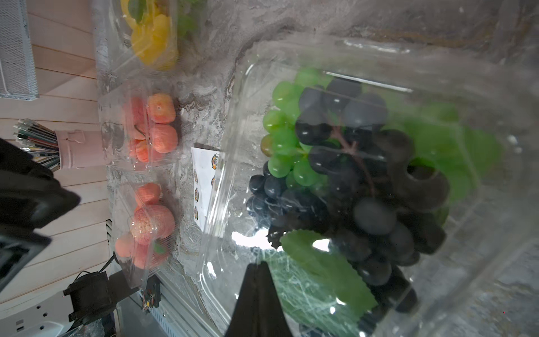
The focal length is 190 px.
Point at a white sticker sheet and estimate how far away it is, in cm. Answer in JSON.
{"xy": [204, 180], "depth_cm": 29.1}
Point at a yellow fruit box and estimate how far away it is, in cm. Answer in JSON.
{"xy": [152, 35], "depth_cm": 24.7}
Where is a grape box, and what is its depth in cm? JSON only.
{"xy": [349, 174], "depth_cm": 9.7}
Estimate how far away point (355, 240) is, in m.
0.096
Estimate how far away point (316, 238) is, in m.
0.114
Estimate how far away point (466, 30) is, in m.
0.112
